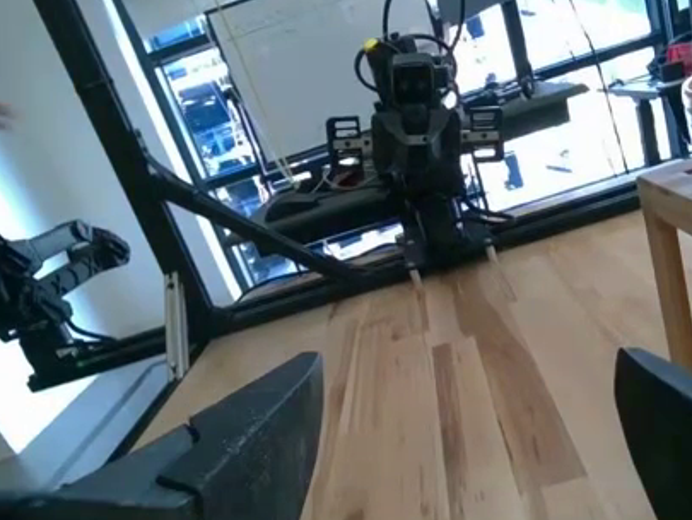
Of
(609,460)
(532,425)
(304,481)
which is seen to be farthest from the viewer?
(532,425)

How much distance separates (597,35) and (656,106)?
1.254 metres

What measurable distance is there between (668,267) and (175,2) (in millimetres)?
3815

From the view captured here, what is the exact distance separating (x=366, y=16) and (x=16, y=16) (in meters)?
1.785

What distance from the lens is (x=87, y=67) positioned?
0.716 m

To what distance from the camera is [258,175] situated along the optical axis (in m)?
3.701

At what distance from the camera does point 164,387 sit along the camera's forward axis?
0.703m

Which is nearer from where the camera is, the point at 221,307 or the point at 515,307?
the point at 515,307

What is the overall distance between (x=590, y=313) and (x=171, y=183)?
0.561 metres

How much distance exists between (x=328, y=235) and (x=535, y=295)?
1.989ft

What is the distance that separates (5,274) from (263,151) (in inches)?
110.06

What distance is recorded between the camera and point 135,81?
363.3cm

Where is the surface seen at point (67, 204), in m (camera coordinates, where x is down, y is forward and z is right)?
(-0.297, 3.232, -1.498)

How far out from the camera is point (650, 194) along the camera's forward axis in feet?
0.856

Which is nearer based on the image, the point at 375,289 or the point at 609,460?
the point at 609,460

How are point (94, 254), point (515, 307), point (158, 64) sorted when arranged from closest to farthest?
point (515, 307)
point (94, 254)
point (158, 64)

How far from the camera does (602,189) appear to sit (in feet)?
2.529

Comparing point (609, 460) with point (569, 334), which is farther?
point (569, 334)

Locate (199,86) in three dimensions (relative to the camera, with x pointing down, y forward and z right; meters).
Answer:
(-1.078, 3.628, -0.898)

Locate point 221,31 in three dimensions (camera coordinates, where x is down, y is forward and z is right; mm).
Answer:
(-1322, 3371, -709)

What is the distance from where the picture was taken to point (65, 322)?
0.881 metres

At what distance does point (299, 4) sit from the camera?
324.1 cm

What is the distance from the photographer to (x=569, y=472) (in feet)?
1.066
